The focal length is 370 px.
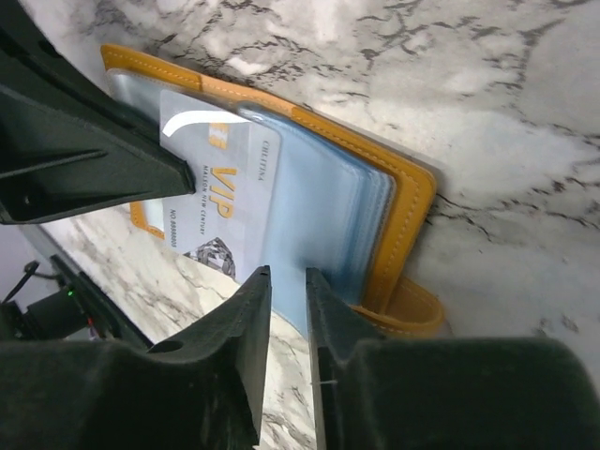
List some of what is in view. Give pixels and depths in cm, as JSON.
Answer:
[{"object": "white-grey VIP card", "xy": [220, 201], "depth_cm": 16.4}]

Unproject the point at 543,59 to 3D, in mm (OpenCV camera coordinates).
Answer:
(53, -37, 81)

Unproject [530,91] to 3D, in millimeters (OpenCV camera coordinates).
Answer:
(53, -32, 85)

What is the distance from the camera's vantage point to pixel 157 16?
6.46 inches

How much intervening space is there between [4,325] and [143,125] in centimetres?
43.7

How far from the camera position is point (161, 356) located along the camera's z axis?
0.211ft

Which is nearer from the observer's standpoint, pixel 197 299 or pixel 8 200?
pixel 8 200

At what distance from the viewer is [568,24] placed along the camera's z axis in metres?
0.076

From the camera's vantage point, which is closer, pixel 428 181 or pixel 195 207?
pixel 428 181

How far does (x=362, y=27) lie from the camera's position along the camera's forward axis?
4.13 inches

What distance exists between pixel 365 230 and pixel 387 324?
0.032m

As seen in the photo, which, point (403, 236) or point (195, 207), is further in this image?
point (195, 207)

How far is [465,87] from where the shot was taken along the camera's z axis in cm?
9.3

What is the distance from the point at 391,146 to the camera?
0.373 ft

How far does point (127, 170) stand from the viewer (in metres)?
0.156

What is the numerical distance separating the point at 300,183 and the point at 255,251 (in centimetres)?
4.8

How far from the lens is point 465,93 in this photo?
0.094 metres

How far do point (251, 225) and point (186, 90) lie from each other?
0.062 m
